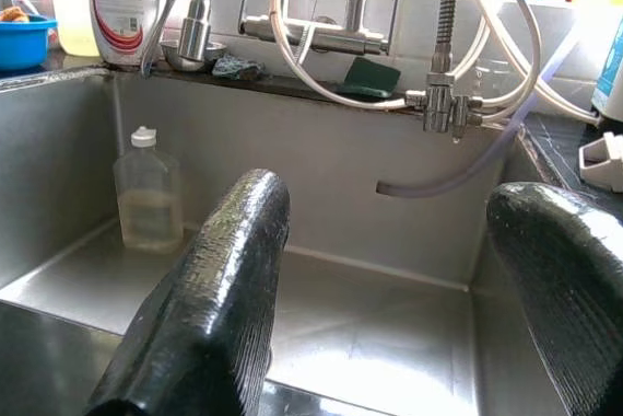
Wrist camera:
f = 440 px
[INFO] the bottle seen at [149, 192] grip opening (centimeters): 8.2
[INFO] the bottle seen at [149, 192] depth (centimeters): 56.8
